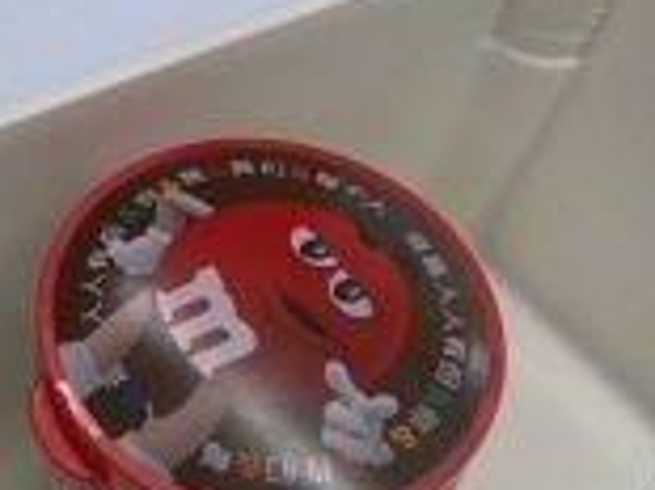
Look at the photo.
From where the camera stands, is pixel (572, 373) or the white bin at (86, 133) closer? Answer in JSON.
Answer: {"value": "white bin at (86, 133)"}
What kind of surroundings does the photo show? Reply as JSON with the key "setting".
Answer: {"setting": "a plain off-white area with smooth walls, like the inside of a bin"}
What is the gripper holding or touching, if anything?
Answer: Nothing that can be seen
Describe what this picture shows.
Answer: A round red-rimmed M&M's tub, with a red cartoon candy character and Chinese writing on its dark top, sits against pale off-white surfaces.
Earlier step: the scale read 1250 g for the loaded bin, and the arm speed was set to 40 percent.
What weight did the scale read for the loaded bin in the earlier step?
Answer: The scale read 1250 g.
